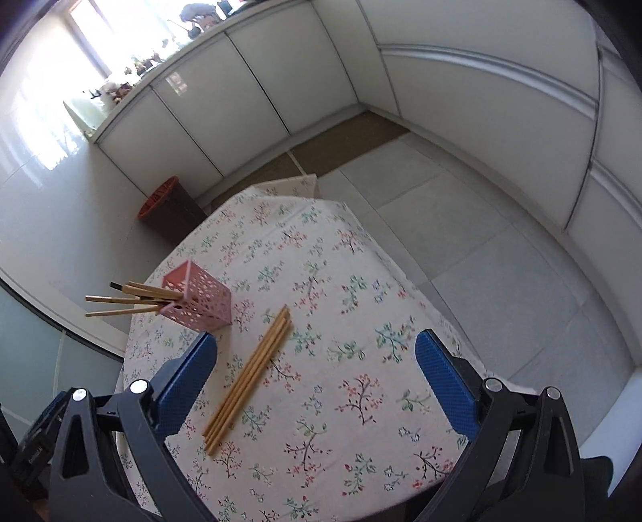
camera range to point (259, 331) (millimetres): 335
point (259, 331) to point (231, 343) straight line (millimetres): 53
point (449, 74) depth value (millimetres): 415
closer to viewer point (231, 343) vs point (166, 197): point (231, 343)
